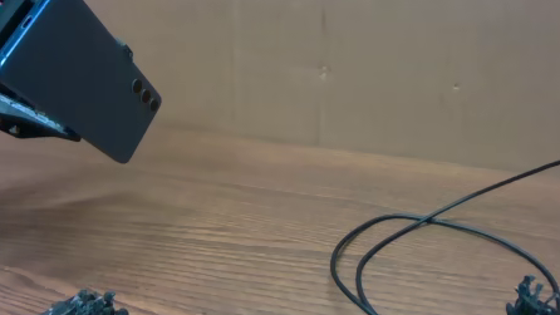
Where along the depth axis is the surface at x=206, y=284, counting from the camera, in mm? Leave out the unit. 372
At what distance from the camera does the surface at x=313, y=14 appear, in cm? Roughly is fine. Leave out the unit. 59
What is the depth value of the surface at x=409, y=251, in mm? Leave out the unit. 405
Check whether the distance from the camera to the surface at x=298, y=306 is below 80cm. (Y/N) Y
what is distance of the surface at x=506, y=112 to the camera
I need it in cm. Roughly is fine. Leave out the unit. 54
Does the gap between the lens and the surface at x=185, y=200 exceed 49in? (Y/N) N
